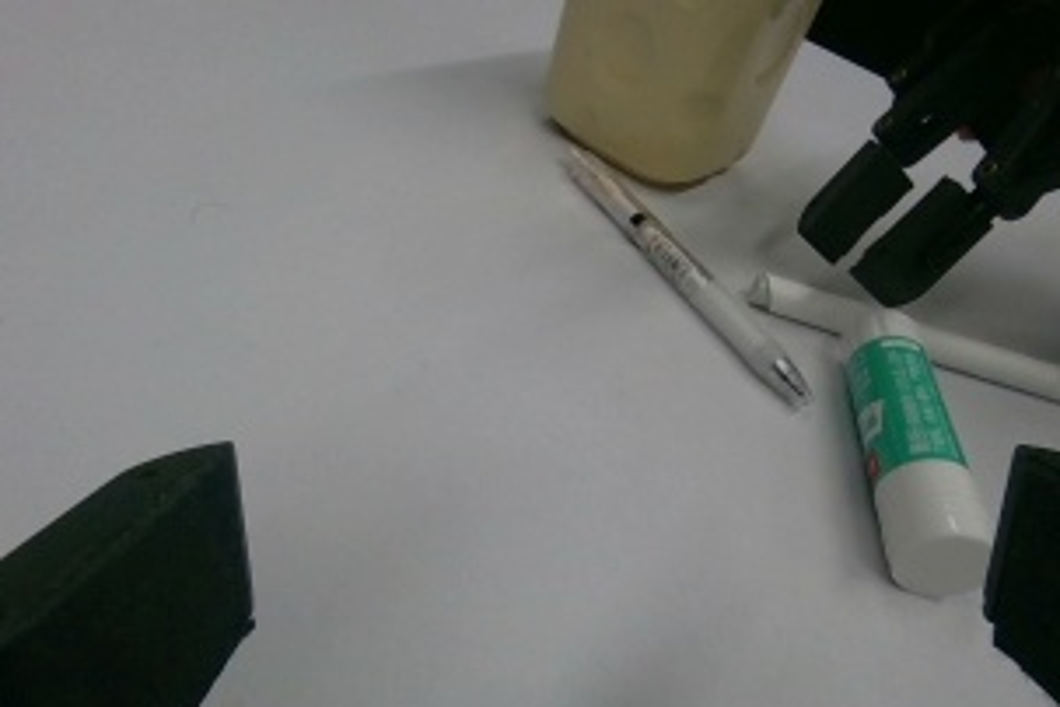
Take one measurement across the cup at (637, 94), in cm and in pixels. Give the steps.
Real size: about 9.6 cm
Opposite edges: (547, 94), (774, 94)
Apparent size = 774 - 547 = 227 px
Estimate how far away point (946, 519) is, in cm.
18.6
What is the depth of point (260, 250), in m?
0.23
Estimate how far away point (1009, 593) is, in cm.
7.9
